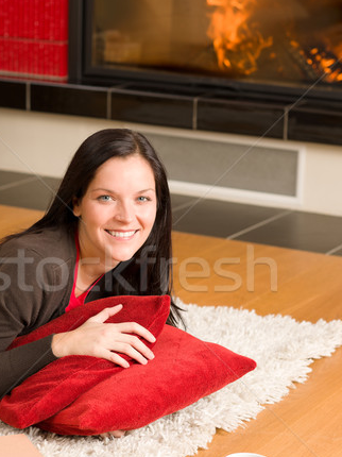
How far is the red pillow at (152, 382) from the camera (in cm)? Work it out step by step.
Edge pixels: (40, 426), (255, 362)
Actual size ≈ 39.5 cm
Size in pixels = √((255 − 40)² + (426 − 362)²) = 224 px
Focal length ≈ 1600 px
Depth = focal length × actual size ÷ size in pixels = 1600 × 39.5 ÷ 224 = 282.1 cm
